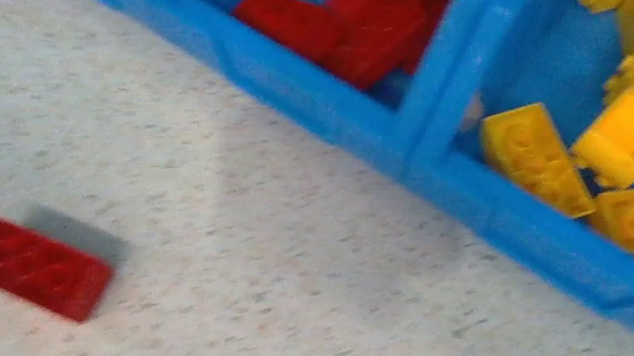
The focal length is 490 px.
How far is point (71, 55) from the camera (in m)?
0.296
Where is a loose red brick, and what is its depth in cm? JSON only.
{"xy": [33, 268], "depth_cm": 23.1}
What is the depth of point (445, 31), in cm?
17.5
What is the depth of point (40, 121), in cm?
28.1
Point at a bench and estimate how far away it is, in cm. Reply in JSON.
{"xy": [312, 319], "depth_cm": 24.3}
